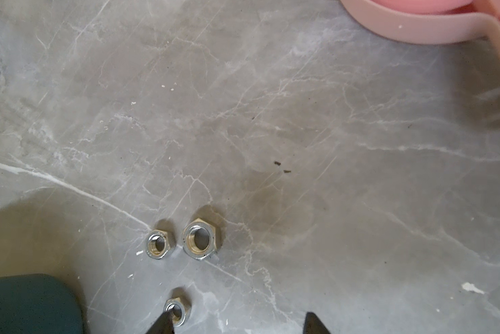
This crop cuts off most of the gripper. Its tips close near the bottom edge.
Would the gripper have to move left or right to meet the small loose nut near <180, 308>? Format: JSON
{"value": "left"}
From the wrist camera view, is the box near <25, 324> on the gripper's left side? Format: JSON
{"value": true}
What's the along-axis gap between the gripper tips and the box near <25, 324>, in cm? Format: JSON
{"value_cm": 2.8}
